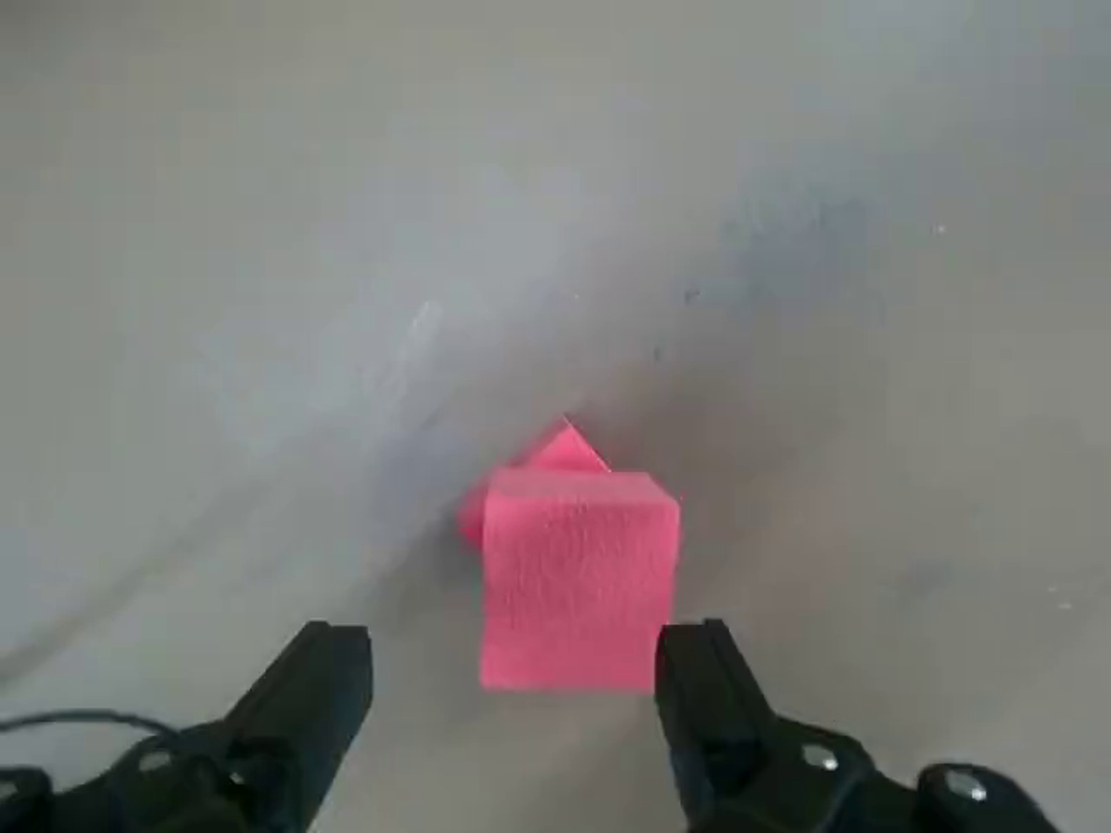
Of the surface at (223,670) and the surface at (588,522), the surface at (223,670) is lower.
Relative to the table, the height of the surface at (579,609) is 12.1 centimetres.
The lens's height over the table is 32.1 centimetres.
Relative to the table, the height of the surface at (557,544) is 12.1 centimetres.
